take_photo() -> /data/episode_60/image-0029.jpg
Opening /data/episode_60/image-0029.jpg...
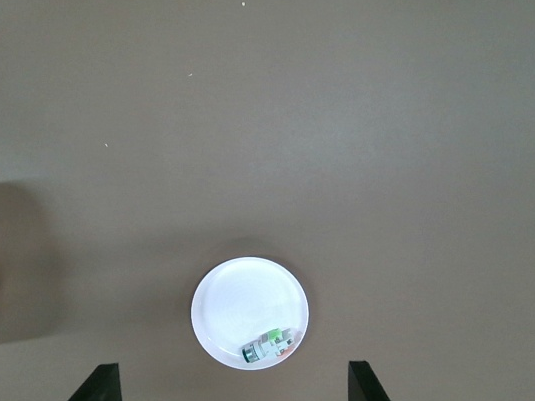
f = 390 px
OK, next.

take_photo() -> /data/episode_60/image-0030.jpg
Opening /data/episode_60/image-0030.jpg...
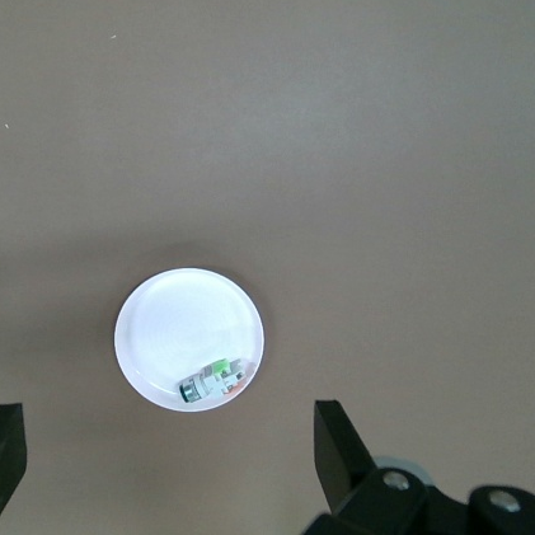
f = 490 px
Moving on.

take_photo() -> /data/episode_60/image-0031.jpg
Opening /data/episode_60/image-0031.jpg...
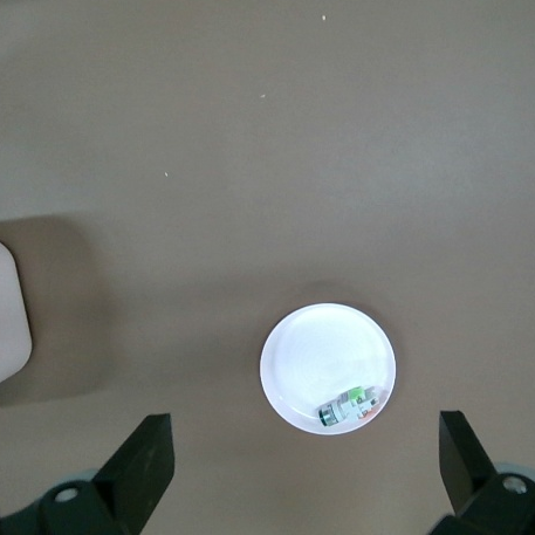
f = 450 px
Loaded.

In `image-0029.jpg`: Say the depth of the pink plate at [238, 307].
approx. 617 mm
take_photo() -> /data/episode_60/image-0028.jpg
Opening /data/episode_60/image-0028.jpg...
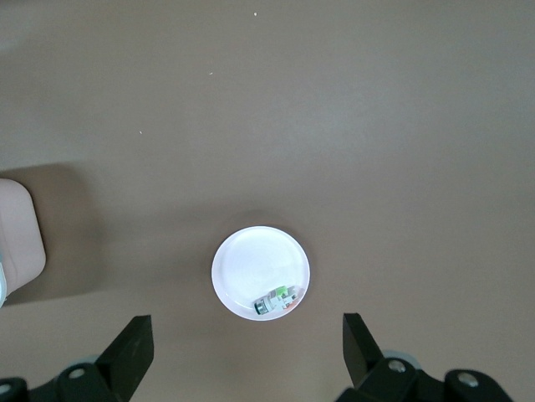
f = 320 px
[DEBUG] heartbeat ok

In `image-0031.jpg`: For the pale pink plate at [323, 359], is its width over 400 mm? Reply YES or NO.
NO
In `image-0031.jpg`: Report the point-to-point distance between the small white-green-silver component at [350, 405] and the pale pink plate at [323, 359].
approx. 71 mm
